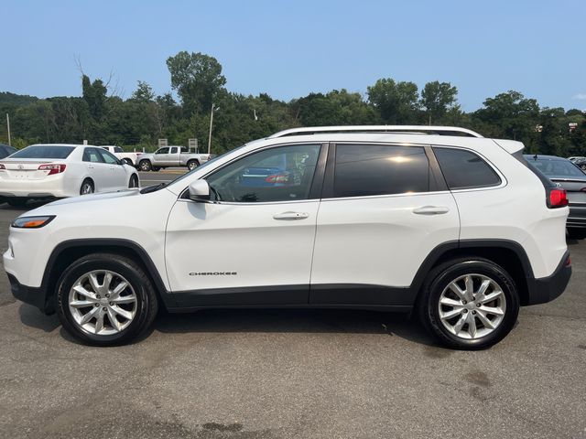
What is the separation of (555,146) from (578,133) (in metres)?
4.52

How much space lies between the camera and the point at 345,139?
3.88m

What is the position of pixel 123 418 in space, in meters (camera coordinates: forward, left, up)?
(2.82, 1.02, -1.20)

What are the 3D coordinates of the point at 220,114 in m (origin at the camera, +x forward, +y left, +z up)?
(71.38, 11.06, 15.94)

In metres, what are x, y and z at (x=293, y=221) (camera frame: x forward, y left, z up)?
(3.63, 0.00, -0.02)

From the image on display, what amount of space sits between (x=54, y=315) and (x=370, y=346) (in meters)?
2.97

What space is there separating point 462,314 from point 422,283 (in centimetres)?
41

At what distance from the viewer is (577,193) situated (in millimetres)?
7430

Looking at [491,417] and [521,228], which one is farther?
[521,228]

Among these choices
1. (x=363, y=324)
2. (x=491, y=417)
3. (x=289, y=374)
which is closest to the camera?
(x=491, y=417)

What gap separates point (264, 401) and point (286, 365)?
1.69ft

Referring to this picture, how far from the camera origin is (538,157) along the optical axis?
336 inches

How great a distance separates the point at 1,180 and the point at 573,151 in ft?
257

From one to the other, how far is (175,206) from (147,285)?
67 cm

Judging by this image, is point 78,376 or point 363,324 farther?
point 363,324

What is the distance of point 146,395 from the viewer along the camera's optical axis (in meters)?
3.09

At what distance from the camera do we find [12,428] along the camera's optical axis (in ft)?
8.88

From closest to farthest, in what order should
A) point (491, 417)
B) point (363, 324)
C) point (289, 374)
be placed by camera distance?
point (491, 417) < point (289, 374) < point (363, 324)

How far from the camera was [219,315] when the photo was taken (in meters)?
4.49

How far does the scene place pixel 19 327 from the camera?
165 inches

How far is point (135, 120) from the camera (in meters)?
72.9

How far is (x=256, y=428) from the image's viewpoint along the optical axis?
8.96ft

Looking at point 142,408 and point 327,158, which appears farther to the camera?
point 327,158
